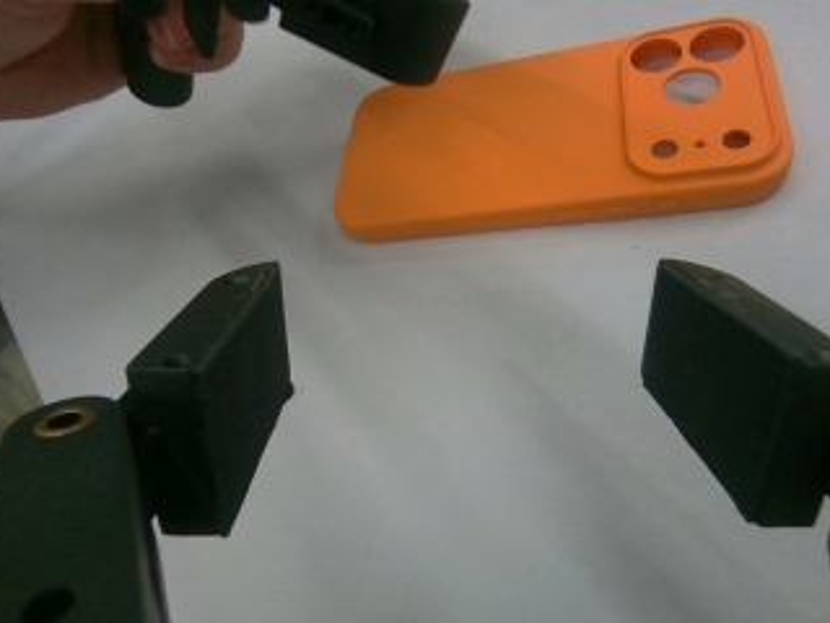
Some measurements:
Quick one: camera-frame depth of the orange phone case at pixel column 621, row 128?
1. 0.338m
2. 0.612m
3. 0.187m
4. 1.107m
3
